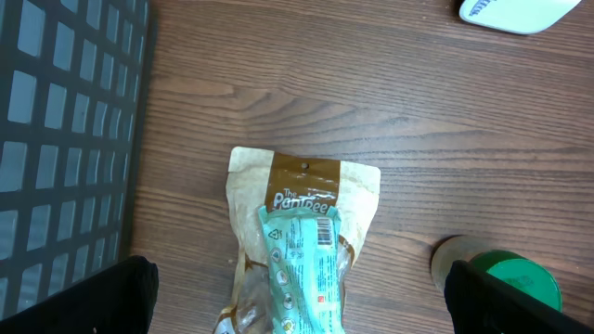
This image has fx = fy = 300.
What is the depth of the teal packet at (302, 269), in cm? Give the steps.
True span ≈ 5.9 cm
Opposite edges: (269, 271), (336, 268)
Span in pixels = √((336 - 269)² + (271 - 268)²) = 67 px
Depth = focal length · true span / span in pixels = 300 · 5.9 / 67 = 26.4 cm
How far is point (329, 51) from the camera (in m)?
0.32
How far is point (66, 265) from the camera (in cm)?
20.2
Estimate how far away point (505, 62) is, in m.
0.31
